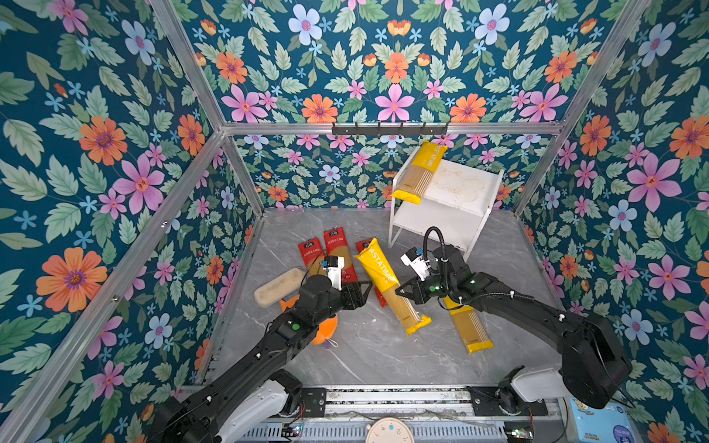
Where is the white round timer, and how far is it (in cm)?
(386, 429), 69.5 cm
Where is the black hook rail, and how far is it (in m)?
(356, 131), 0.941 m
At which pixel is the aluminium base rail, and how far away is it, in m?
(349, 400), 0.773 m
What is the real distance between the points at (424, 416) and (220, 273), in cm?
83.0
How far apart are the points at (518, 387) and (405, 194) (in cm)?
55.4
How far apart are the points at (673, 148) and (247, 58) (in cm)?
111.0
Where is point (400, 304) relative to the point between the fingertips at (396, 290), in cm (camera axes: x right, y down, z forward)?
1.1, 3.8, -0.7
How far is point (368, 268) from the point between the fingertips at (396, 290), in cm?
10.8
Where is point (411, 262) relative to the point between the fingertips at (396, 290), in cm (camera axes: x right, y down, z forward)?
3.9, -9.0, -5.6
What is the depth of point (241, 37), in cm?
74.8
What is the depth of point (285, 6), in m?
0.696
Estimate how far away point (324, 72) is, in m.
0.817
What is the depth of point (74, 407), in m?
0.512
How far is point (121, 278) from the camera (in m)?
0.566
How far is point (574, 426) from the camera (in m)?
0.677
